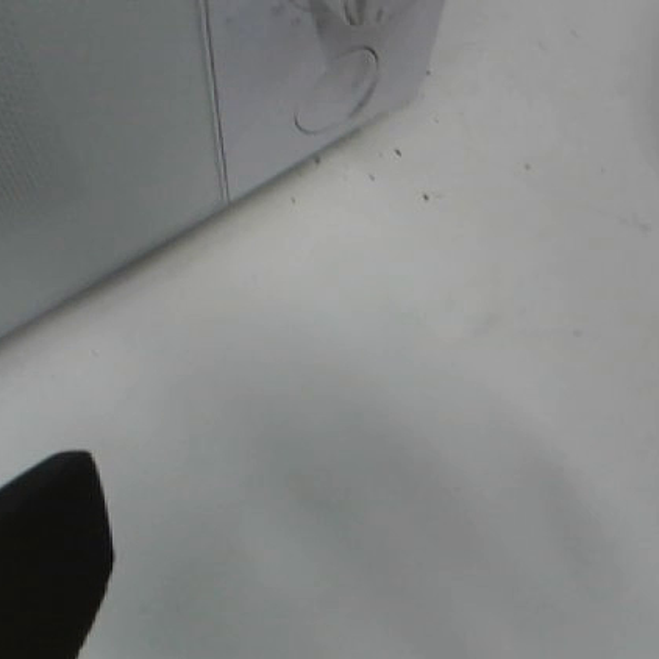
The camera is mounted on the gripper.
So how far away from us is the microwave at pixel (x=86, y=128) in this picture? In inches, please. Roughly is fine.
8 inches

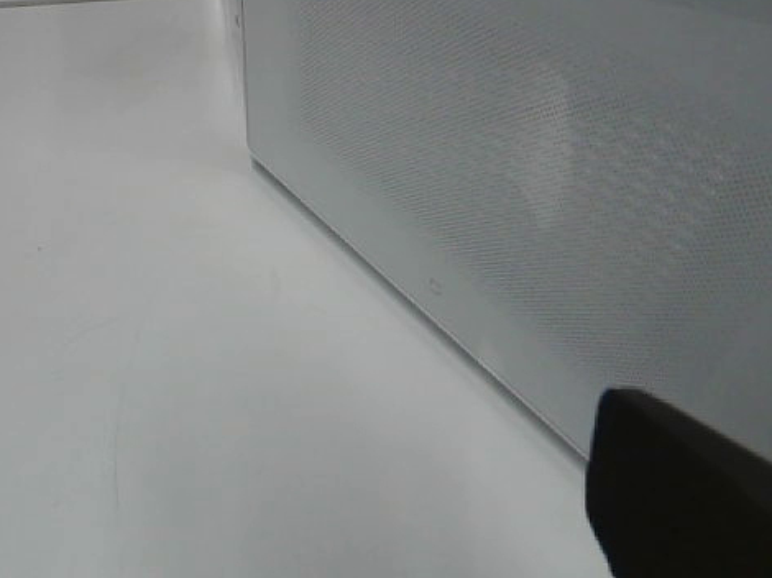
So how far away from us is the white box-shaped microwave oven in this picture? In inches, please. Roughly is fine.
12 inches

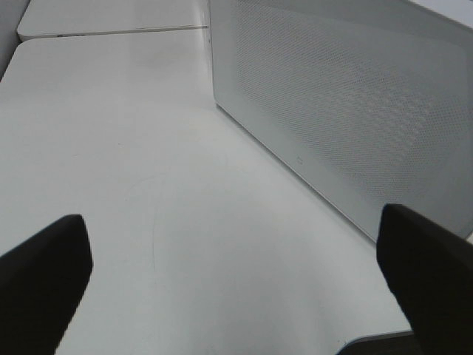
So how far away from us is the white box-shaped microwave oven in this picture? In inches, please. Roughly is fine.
12 inches

